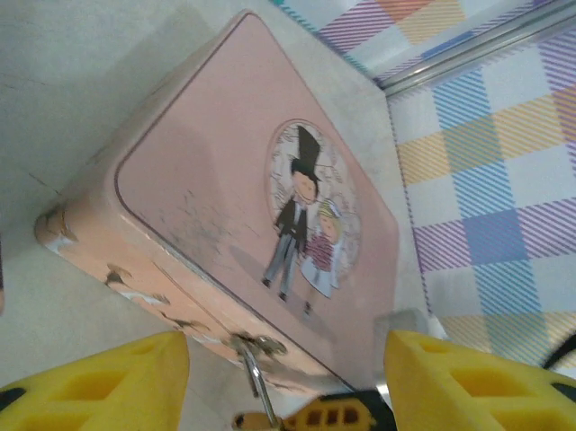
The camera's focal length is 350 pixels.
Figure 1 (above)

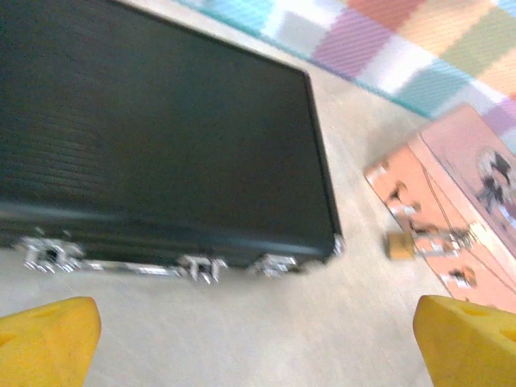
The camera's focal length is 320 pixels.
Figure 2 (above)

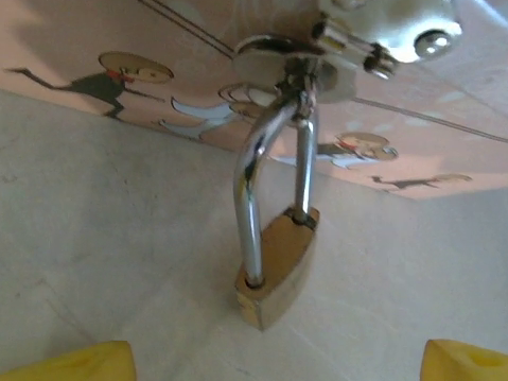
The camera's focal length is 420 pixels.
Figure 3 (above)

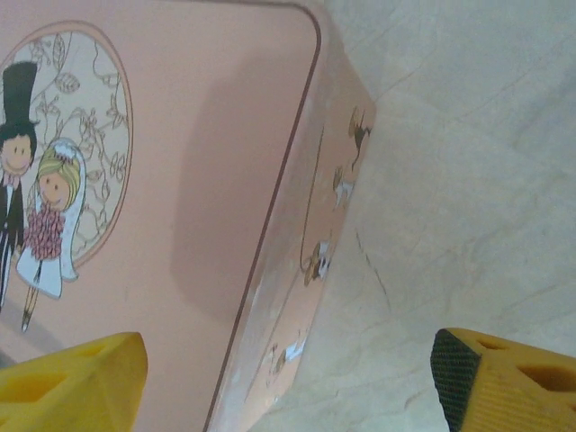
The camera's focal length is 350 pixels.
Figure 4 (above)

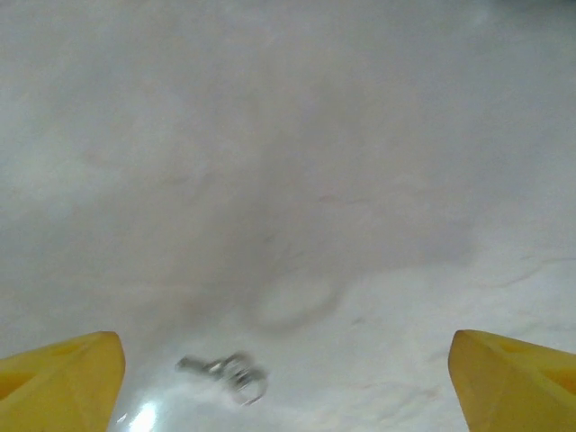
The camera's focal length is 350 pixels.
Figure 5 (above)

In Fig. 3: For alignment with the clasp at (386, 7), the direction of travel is right.
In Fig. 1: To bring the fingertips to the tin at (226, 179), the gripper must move 0.029 m to the left, 0.010 m up and 0.103 m forward.
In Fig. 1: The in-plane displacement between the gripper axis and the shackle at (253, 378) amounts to 0.018 m to the left and 0.101 m down.
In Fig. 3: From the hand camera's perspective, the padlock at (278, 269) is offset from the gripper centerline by 0.014 m up.
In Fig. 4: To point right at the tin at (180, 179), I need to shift 0.038 m to the left and 0.030 m up.
